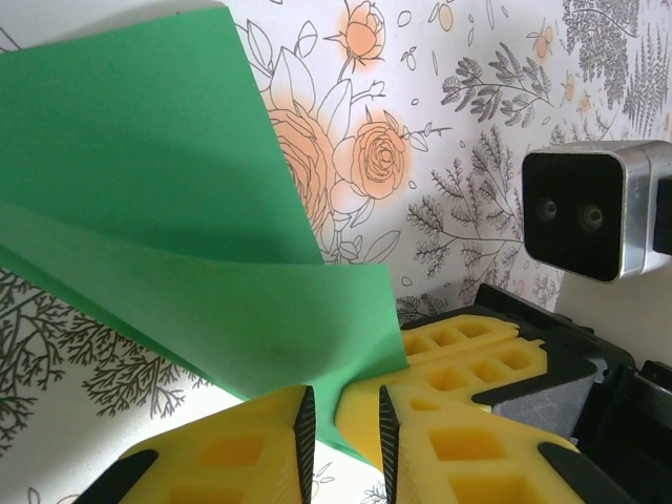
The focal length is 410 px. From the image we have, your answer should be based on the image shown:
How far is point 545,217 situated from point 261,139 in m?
0.103

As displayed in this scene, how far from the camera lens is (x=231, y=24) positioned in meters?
0.096

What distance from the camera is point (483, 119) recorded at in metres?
0.183

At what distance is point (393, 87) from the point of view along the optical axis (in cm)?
14.0

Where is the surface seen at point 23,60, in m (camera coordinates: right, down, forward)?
(-0.056, -0.034, 0.072)

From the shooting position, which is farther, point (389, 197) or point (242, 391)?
point (389, 197)

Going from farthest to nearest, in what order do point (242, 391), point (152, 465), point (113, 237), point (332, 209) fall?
1. point (332, 209)
2. point (242, 391)
3. point (113, 237)
4. point (152, 465)

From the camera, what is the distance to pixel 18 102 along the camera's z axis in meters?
0.072

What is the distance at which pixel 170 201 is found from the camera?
3.65 inches

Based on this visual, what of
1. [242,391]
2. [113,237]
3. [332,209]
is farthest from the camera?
[332,209]

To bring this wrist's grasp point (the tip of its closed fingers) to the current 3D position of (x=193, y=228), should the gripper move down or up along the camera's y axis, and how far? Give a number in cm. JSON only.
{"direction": "up", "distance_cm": 4.0}

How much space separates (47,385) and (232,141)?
66 millimetres

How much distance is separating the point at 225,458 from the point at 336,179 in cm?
8.5

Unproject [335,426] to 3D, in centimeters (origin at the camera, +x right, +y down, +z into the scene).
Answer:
(-0.1, 5.3, 12.4)

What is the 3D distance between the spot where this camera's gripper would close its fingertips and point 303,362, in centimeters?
1.9

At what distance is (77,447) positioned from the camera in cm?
8.7

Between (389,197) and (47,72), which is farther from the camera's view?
(389,197)

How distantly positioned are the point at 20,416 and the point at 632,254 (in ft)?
0.522

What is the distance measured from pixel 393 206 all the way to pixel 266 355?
2.85 inches

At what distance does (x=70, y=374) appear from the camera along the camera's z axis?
8.5 centimetres

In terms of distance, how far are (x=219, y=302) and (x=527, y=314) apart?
4.67 inches

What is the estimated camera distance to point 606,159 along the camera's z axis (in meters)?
0.119

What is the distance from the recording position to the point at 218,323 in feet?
0.313

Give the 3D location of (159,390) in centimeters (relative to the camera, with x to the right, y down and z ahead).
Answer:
(-4.4, 3.3, 9.8)

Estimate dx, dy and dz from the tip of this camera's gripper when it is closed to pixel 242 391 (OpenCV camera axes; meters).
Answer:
(-0.028, 0.002, 0.014)

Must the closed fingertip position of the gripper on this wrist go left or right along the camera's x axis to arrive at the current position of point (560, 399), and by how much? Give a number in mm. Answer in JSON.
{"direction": "right", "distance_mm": 57}

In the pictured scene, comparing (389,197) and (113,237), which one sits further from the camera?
(389,197)
